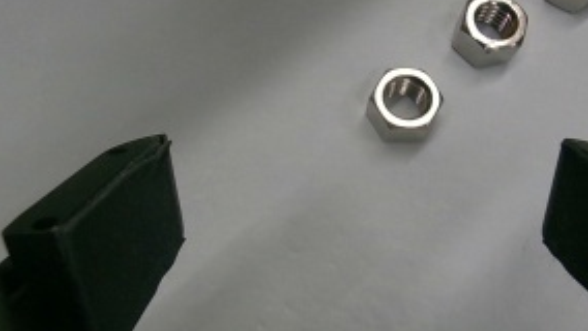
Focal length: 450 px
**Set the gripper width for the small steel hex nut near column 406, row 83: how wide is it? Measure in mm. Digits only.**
20

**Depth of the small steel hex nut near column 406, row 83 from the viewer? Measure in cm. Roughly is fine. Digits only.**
14

